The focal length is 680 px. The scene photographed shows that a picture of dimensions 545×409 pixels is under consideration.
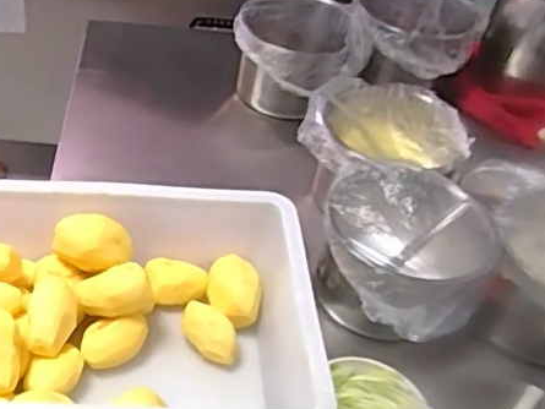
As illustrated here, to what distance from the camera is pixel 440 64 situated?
104.1 cm

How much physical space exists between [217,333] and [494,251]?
271mm

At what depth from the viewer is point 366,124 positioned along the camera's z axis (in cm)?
86.3

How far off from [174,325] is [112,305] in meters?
0.100

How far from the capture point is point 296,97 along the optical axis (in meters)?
1.004

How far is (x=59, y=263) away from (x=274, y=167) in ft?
1.570

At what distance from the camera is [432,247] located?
29.62 inches

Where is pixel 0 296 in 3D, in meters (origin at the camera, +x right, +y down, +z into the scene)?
(-0.248, 0.082, 0.589)

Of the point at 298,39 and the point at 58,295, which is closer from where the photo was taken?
the point at 58,295

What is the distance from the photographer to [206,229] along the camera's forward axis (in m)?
0.708

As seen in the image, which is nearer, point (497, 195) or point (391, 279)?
point (391, 279)

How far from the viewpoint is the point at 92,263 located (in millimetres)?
643

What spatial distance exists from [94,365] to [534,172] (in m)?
0.560

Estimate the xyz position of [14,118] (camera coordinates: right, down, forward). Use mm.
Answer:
(-659, -227, 1713)

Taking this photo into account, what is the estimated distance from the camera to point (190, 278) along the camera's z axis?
2.378ft

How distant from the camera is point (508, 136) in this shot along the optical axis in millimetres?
1091

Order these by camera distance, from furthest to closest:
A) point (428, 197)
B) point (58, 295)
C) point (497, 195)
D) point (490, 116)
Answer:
point (490, 116) → point (497, 195) → point (428, 197) → point (58, 295)

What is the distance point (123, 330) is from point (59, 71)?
1180mm

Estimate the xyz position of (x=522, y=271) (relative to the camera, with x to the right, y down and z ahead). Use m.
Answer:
(0.229, 0.069, 0.719)

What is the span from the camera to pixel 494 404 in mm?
856

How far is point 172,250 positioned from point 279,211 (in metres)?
0.117

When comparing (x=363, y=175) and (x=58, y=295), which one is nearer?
(x=58, y=295)

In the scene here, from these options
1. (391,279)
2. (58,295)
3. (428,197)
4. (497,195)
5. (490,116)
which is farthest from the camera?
(490,116)
